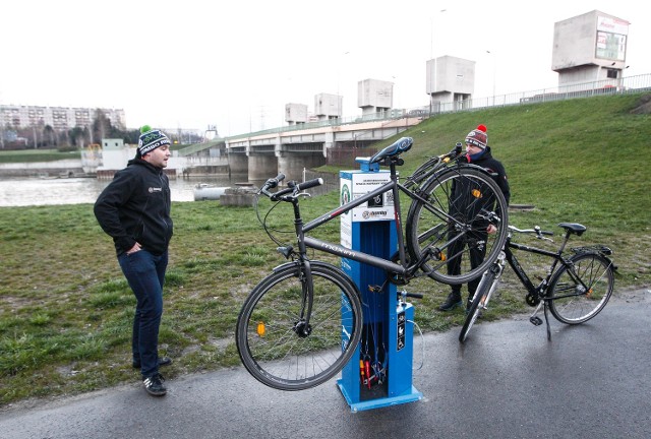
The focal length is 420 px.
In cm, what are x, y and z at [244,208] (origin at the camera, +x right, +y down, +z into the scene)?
(-292, -39, 1530)

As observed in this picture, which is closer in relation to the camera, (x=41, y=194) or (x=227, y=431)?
(x=227, y=431)

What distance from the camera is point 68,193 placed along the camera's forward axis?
133 ft

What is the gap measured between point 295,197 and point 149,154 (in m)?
1.52

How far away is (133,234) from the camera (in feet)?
11.5

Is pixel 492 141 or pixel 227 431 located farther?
pixel 492 141

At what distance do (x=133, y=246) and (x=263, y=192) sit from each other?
1.25 m

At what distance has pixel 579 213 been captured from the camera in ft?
37.4

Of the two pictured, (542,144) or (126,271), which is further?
(542,144)

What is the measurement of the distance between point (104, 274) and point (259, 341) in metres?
4.30

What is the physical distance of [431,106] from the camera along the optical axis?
4972 cm

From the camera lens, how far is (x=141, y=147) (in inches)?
143

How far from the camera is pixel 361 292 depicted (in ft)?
11.1

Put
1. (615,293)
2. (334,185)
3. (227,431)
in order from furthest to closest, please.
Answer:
(334,185) > (615,293) > (227,431)

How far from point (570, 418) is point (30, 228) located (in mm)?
12145

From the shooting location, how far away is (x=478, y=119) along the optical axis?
38406 mm

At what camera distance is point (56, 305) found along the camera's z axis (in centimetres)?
541

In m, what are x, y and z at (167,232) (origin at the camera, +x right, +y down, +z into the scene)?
(-1.39, 0.11, 3.73)

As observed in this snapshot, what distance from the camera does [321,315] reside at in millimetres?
3633

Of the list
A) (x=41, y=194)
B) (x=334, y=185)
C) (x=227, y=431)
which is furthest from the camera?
(x=41, y=194)

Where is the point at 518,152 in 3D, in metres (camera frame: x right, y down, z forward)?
(10.72, -3.71, 23.61)

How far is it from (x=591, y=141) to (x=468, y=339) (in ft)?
72.1

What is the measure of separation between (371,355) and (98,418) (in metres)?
2.13
